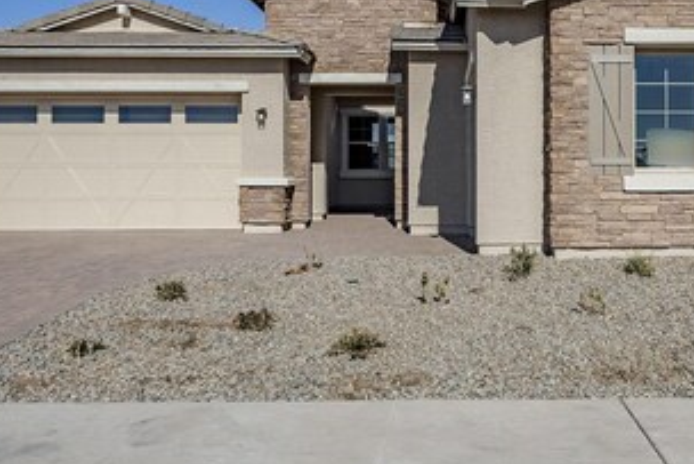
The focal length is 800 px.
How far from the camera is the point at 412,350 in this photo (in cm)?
716

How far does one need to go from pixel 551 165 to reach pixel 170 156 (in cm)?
837

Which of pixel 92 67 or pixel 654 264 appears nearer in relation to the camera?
pixel 654 264

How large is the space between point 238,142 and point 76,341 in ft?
29.7

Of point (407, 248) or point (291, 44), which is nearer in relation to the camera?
point (407, 248)

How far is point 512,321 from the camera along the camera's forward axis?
26.3 ft

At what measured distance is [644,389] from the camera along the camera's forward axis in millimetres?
6031

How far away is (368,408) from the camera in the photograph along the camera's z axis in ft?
19.2

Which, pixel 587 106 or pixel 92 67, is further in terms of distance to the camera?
pixel 92 67

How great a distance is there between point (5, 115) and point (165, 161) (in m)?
3.30

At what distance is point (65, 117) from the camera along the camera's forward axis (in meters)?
16.7

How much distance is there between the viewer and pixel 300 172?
57.3ft

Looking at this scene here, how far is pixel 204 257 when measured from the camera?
12.8m

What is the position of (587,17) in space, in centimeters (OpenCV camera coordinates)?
(338, -301, 1075)

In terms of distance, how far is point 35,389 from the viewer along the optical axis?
6.66 metres

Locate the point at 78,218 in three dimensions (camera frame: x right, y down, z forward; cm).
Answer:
(-519, -34, 1680)

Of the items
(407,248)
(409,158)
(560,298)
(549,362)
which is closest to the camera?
(549,362)

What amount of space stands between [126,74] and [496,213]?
8.37 m

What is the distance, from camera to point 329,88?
718 inches

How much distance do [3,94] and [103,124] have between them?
2014 millimetres

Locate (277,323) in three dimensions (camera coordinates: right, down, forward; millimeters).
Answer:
(-652, 875, 8250)

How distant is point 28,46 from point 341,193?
331 inches

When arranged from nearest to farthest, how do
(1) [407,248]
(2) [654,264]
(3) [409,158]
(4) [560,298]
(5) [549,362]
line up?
(5) [549,362] < (4) [560,298] < (2) [654,264] < (1) [407,248] < (3) [409,158]
